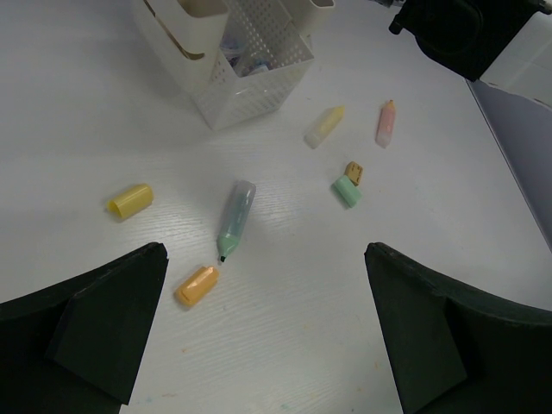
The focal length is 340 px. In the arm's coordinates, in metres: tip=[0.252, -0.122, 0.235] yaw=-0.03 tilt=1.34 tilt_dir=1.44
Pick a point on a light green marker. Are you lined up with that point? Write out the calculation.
Light green marker: pixel (244, 193)
Where the gripper would land if it went straight down: (180, 314)
Error right in the picture ≈ 0.057 m
Error up in the picture ≈ 0.142 m
Picture right, in the arm's axes = (cos(yaw), sin(yaw)) = (cos(-0.03), sin(-0.03)) = (1.000, -0.030)
Picture up, in the arm's axes = (-sin(yaw), cos(yaw)) = (0.030, 1.000)
Move = error right × picture right + error up × picture up = 0.057 × (1.000, -0.030) + 0.142 × (0.030, 1.000) = (0.061, 0.140) m
New position = tip + move = (0.252, -0.122) + (0.061, 0.140) = (0.313, 0.018) m
Length of the move = √(0.061² + 0.140²) = 0.153 m
Lined up (within 0.02 m)? 0.153 ≥ 0.02, so no
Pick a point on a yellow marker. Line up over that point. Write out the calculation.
Yellow marker: pixel (191, 292)
Where the gripper would land if it went straight down: (180, 314)
Error right in the picture ≈ 0.005 m
Error up in the picture ≈ 0.019 m
Picture right, in the arm's axes = (cos(yaw), sin(yaw)) = (cos(-0.03), sin(-0.03)) = (1.000, -0.030)
Picture up, in the arm's axes = (-sin(yaw), cos(yaw)) = (0.030, 1.000)
Move = error right × picture right + error up × picture up = 0.005 × (1.000, -0.030) + 0.019 × (0.030, 1.000) = (0.006, 0.019) m
New position = tip + move = (0.252, -0.122) + (0.006, 0.019) = (0.258, -0.103) m
Length of the move = √(0.006² + 0.019²) = 0.01992 m
Already lined up (within 0.02 m)? 0.01992 < 0.02, so yes
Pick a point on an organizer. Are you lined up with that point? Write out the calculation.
Organizer: pixel (227, 98)
Where the gripper would land if it went straight down: (180, 314)
Error right in the picture ≈ 0.011 m
Error up in the picture ≈ 0.220 m
Picture right, in the arm's axes = (cos(yaw), sin(yaw)) = (cos(-0.03), sin(-0.03)) = (1.000, -0.030)
Picture up, in the arm's axes = (-sin(yaw), cos(yaw)) = (0.030, 1.000)
Move = error right × picture right + error up × picture up = 0.011 × (1.000, -0.030) + 0.220 × (0.030, 1.000) = (0.018, 0.220) m
New position = tip + move = (0.252, -0.122) + (0.018, 0.220) = (0.270, 0.098) m
Length of the move = √(0.018² + 0.220²) = 0.221 m
Lined up (within 0.02 m)? 0.221 ≥ 0.02, so no
